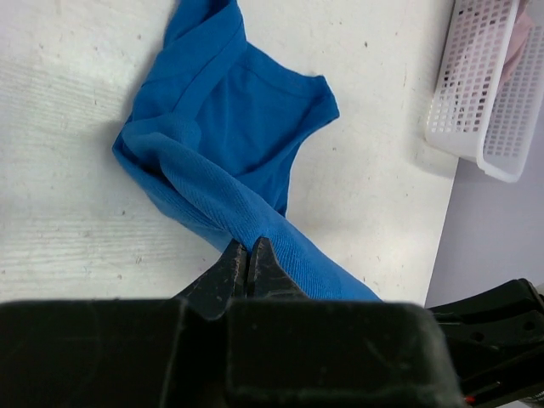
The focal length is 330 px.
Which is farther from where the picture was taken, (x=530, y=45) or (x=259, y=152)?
(x=530, y=45)

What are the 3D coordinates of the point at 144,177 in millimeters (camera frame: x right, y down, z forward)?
(-85, -21, 235)

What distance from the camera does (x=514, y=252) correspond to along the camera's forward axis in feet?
2.16

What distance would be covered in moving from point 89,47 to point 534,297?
0.37 meters

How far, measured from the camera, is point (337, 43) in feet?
1.28

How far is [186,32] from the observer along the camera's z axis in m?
0.27

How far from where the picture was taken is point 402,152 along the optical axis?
0.54 m

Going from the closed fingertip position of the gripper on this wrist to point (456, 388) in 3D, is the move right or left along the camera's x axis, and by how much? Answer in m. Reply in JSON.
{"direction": "right", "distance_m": 0.023}

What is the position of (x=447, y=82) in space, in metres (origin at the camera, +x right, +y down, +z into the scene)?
(0.293, -0.201, 0.533)

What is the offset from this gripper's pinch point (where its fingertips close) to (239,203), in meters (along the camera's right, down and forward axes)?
(-0.007, -0.018, 0.010)

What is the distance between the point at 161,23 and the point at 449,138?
456mm

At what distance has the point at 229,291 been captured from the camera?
0.281 ft

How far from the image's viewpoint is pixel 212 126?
1.008ft

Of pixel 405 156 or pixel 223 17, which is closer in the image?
pixel 223 17

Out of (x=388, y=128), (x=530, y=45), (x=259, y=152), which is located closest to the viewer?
(x=259, y=152)

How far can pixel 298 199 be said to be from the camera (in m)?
0.40

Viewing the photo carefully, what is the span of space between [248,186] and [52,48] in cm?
19.2

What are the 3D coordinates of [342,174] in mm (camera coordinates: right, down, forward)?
(104, -44, 448)

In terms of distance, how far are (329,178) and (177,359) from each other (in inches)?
16.02

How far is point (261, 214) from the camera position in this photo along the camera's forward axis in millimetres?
152

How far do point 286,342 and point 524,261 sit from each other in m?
0.80

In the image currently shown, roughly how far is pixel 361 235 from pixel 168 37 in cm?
37.7

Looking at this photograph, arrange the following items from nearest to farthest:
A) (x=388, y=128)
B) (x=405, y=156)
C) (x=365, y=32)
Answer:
(x=365, y=32)
(x=388, y=128)
(x=405, y=156)

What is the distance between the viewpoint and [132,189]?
0.897 feet

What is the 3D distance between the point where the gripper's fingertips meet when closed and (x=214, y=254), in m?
0.20

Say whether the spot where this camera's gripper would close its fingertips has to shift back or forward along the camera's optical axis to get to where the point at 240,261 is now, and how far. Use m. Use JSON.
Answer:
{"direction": "back", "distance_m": 0.038}
